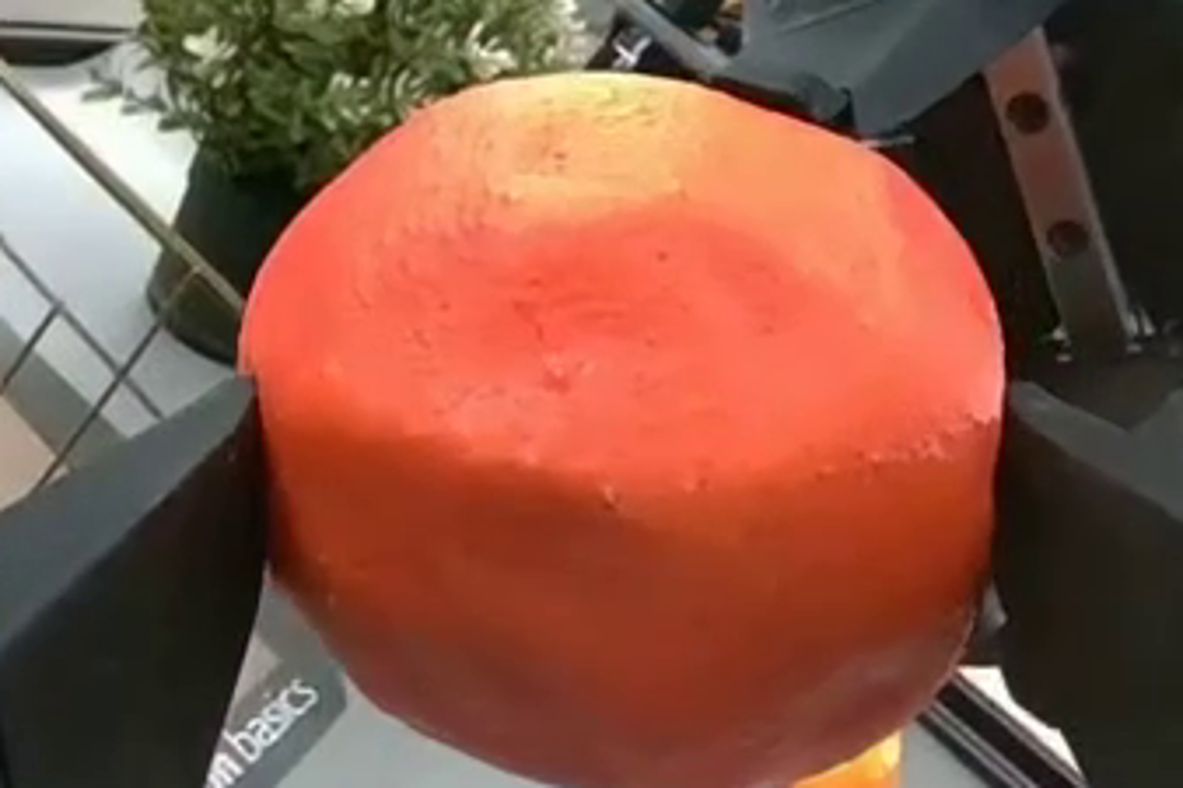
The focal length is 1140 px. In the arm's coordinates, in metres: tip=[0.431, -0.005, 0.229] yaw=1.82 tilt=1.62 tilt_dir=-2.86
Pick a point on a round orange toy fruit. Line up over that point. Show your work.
Round orange toy fruit: pixel (617, 436)
Going straight down, the gripper lands at: (629, 432)
Offset right in the picture: about -0.009 m
Offset up in the picture: about -0.022 m
Picture right, in the arm's axes = (cos(yaw), sin(yaw)) = (cos(1.82), sin(1.82)) = (-0.247, 0.969)
Picture up, in the arm's axes = (-sin(yaw), cos(yaw)) = (-0.969, -0.247)
Move = offset right * picture right + offset up * picture up = -0.009 * (-0.247, 0.969) + (-0.022) * (-0.969, -0.247) = (0.024, -0.003) m
Target = tip + move = (0.431, -0.005) + (0.024, -0.003) = (0.455, -0.008) m
Distance to move = sqrt(0.024^2 + (-0.003)^2) = 0.024 m
Already lined up (within 0.02 m)? 0.024 >= 0.02, so no
